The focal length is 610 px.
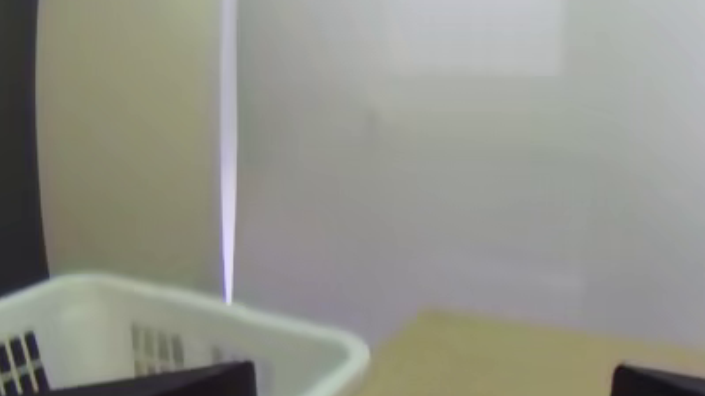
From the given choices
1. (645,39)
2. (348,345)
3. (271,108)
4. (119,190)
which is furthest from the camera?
(119,190)

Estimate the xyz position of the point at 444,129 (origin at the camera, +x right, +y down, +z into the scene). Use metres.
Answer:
(0.108, -0.081, 0.715)

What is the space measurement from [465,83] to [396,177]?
146 mm

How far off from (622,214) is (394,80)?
0.32 m

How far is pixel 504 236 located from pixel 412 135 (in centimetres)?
16.5

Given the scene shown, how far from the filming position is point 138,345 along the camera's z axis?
2.058 feet

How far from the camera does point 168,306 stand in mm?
603

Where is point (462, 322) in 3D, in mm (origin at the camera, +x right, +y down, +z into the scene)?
(106, 122, 579)

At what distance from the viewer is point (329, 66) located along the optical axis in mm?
778

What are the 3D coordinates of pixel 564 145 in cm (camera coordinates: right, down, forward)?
(23.5, -6.0, 64.9)

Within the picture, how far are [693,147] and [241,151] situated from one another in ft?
1.98

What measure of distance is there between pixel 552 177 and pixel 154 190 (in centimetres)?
64.4

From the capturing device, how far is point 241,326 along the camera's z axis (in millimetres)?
557

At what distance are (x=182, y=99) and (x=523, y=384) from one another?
0.69 m

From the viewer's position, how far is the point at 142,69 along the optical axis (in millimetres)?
962

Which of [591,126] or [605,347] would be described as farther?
[591,126]

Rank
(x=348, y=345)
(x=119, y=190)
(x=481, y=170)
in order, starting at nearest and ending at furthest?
(x=348, y=345), (x=481, y=170), (x=119, y=190)

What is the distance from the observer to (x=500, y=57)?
66.9 cm

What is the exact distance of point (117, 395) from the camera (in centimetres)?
7.3

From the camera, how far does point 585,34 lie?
619 mm

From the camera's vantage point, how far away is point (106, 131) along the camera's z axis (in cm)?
102.9

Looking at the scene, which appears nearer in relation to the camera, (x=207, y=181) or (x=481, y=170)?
(x=481, y=170)

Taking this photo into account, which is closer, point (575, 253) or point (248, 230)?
point (575, 253)
